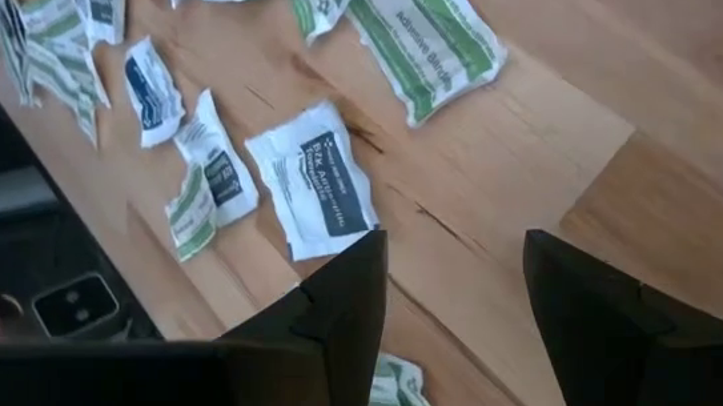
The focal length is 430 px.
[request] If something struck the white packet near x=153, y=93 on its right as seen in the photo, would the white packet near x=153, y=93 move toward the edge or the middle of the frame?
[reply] the edge
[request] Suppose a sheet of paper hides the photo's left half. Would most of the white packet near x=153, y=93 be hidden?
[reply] yes
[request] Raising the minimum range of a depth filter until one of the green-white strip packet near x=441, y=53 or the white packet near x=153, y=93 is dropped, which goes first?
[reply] the green-white strip packet
